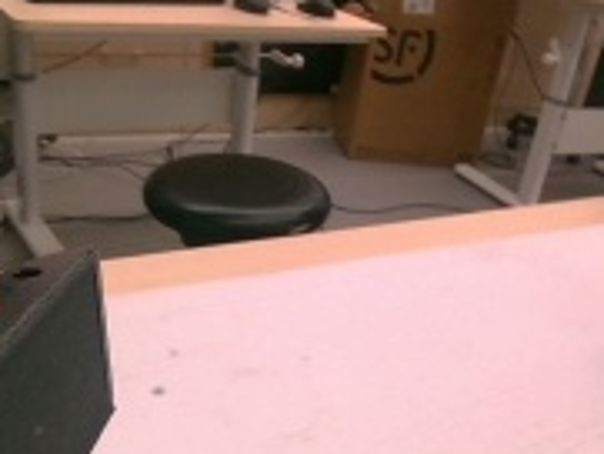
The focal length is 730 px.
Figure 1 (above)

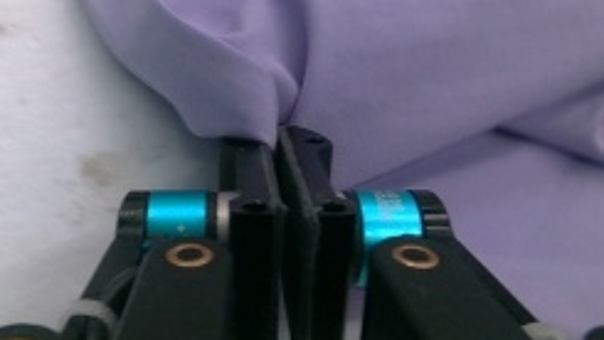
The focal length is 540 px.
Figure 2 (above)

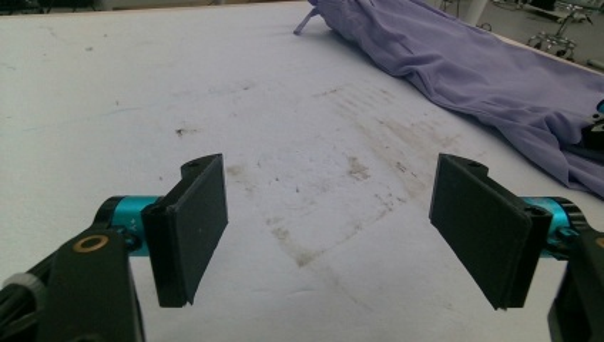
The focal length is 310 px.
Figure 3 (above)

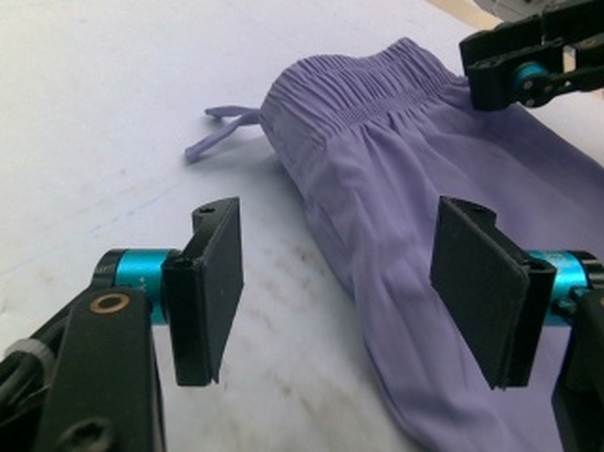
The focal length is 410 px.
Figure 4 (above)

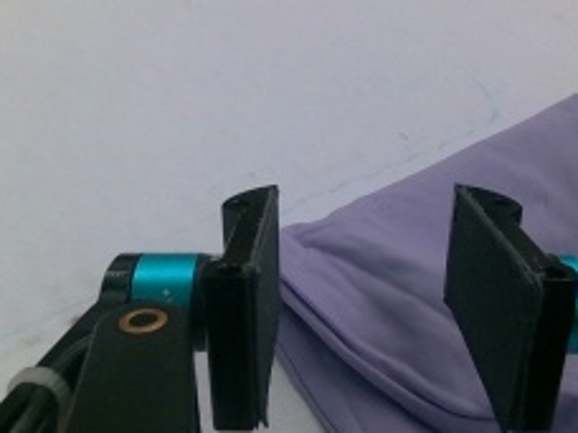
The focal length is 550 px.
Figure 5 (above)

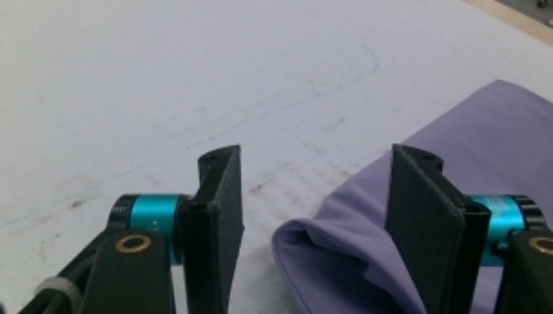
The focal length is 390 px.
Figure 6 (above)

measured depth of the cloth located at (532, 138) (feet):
0.8
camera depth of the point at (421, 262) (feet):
0.3
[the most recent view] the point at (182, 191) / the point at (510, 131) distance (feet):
0.7
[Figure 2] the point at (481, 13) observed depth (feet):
0.4
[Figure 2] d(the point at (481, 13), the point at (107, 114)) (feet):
0.3
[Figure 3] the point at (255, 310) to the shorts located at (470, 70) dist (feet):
1.0
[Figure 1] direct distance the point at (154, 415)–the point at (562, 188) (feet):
8.6
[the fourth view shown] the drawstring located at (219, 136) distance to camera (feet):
0.7
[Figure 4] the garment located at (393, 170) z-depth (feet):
0.6
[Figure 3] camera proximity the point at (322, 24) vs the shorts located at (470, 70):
shorts located at (470, 70)
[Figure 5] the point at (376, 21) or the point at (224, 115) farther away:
point at (376, 21)
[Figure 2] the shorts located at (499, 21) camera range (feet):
0.4
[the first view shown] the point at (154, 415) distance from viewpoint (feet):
1.1
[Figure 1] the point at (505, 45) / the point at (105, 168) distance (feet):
4.9
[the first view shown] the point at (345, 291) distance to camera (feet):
1.5
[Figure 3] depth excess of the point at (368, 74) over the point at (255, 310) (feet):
0.6
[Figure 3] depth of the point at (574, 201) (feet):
0.7
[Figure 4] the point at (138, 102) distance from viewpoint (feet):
0.7
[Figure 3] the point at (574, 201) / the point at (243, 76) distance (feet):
0.9
